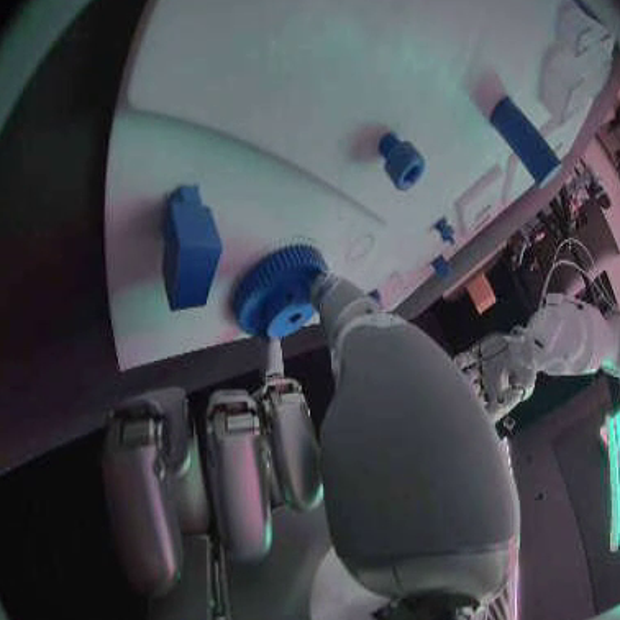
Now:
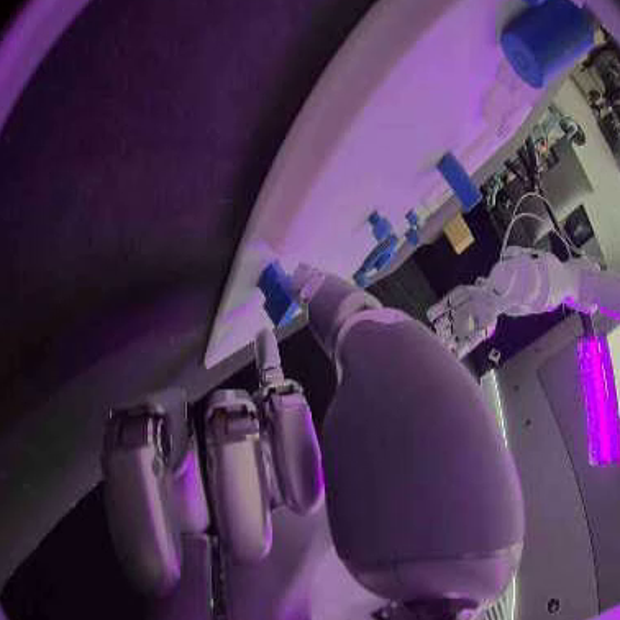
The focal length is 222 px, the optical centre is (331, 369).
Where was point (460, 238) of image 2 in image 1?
[481, 298]
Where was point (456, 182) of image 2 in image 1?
[522, 139]
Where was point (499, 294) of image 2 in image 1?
[542, 346]
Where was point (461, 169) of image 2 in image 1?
[528, 121]
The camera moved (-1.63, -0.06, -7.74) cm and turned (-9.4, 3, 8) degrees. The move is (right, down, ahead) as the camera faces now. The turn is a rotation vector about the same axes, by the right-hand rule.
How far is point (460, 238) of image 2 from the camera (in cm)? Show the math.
Match in image 1: (481, 298)
Lens distortion: too large to triangulate
Depth by eye: about 162.0 cm
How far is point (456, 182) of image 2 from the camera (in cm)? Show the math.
Match in image 1: (522, 139)
Lens distortion: too large to triangulate
Depth by eye: about 12.6 cm
